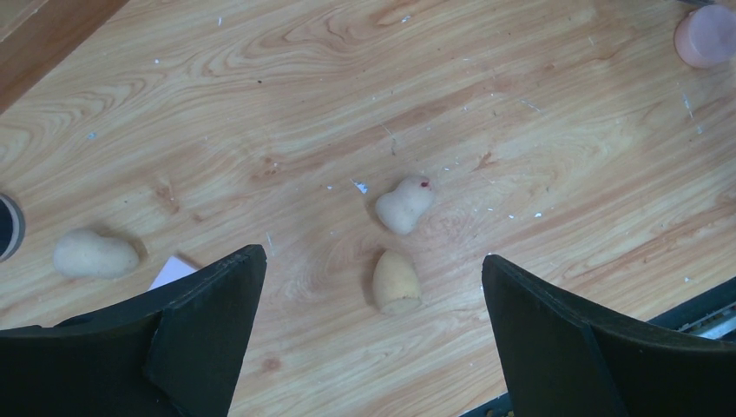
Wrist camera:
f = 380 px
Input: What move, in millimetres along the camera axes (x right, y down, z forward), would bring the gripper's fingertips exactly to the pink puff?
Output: (314, -185, 200)
